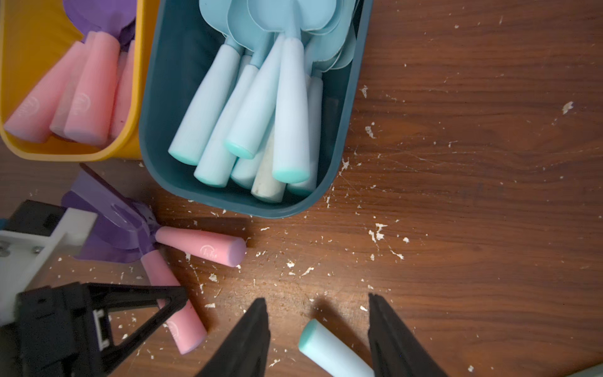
Turned upside down by a half turn, would the image show the teal box at (176, 97) in its right half?
A) yes
B) no
Answer:
A)
Suppose the camera were aimed squarely at the stored purple shovels at (94, 91). Which way, left or right, should it pan to center the loose turquoise shovel?
A) right
B) left
Answer:
A)
In image pixel coordinates, with x growing rightward, does the loose turquoise shovel have a larger x value than the stored purple shovels at (94, 91)?
A) no
B) yes
Answer:
B)
